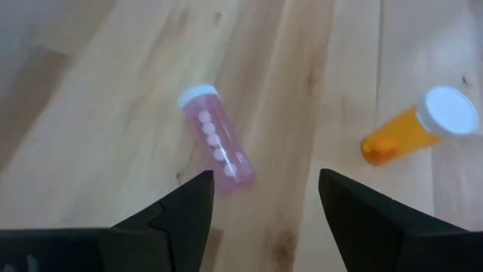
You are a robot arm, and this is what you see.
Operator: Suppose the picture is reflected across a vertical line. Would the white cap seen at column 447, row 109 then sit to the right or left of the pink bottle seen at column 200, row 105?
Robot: Left
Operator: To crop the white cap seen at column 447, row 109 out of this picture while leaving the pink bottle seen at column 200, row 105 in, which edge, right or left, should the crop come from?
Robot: Right
